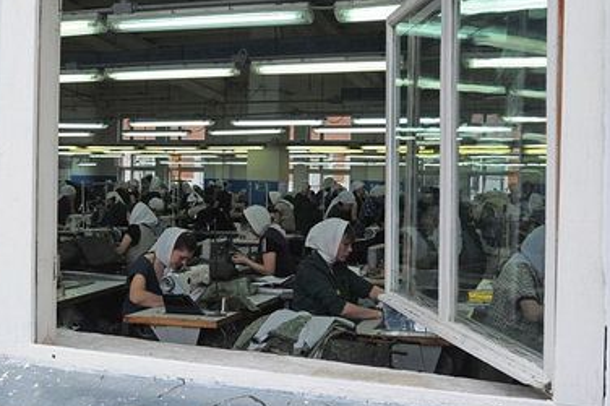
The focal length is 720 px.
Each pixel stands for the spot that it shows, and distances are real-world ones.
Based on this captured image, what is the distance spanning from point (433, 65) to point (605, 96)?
1.25 m

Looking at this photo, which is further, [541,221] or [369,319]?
[369,319]

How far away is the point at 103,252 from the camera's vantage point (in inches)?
320

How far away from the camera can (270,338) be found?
395 centimetres

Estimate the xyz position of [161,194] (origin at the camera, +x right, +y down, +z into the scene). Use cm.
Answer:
(-354, -22, 1764)

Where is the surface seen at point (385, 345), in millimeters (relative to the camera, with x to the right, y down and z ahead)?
(425, 757, 3900)

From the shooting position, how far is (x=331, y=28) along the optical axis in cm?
1205

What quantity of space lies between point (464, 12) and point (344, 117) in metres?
13.0

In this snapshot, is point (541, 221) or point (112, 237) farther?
point (112, 237)

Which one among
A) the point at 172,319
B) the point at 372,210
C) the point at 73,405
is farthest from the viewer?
the point at 372,210

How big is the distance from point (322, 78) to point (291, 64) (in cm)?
642

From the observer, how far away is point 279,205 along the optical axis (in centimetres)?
1492

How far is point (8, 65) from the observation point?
6.70 feet

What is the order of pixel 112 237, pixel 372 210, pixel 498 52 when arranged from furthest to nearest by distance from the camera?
pixel 372 210 > pixel 112 237 > pixel 498 52

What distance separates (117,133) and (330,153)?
6.38 meters

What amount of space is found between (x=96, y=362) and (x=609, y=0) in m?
1.57

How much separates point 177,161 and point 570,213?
24.7 meters

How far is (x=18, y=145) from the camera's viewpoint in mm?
2035

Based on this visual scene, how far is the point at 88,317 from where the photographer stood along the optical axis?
616cm

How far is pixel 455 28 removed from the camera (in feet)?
8.36

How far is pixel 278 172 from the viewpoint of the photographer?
23.1 m

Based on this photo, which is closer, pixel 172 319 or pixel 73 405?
pixel 73 405

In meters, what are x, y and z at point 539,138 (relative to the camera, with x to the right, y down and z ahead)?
(0.63, -0.17, 2.00)
